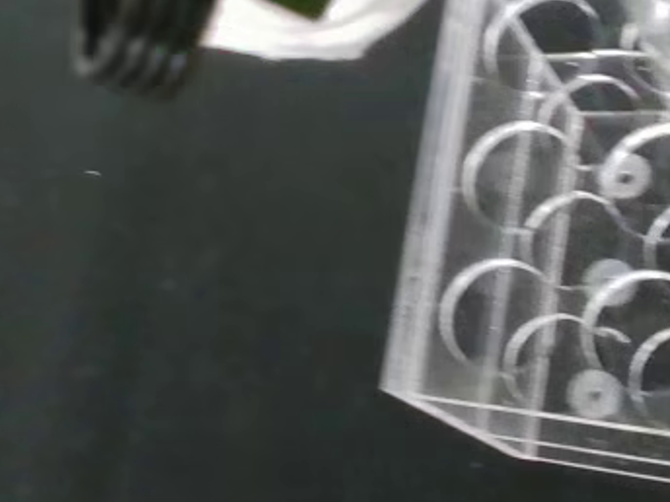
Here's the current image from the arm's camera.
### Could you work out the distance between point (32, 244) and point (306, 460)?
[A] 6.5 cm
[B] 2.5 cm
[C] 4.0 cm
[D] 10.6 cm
D

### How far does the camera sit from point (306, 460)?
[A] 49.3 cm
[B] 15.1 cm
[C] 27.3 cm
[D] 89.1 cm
C

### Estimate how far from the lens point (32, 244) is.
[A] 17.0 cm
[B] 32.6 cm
B

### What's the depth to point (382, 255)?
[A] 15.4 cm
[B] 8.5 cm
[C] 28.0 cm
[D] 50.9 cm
C

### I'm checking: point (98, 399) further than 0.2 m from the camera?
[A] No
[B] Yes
B

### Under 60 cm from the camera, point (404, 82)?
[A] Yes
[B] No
A

